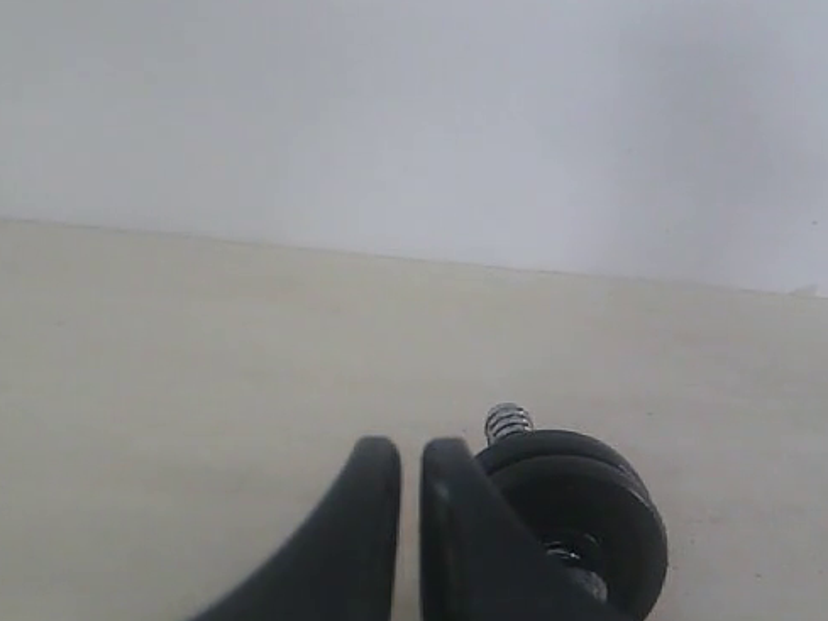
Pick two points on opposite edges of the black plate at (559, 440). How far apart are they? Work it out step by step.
Actual span ≈ 9.7 cm
Edges: (490, 413), (665, 579)
Span in pixels = √((665 - 490)² + (579 - 413)²) = 241 px
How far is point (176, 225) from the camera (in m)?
0.664
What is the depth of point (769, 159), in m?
0.614
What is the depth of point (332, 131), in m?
0.618
